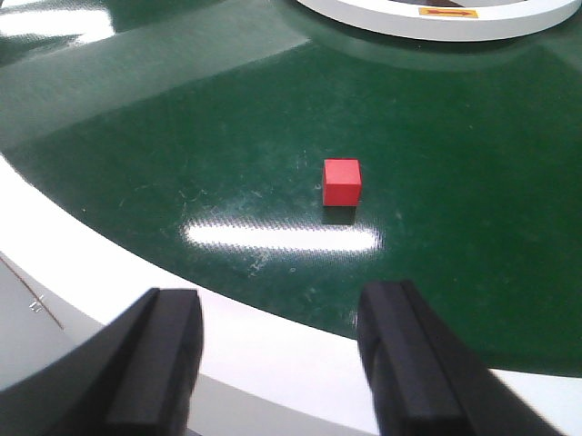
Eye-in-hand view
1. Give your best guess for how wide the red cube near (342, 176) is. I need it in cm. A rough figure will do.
4 cm
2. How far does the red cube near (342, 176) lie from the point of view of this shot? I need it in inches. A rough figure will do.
17 in
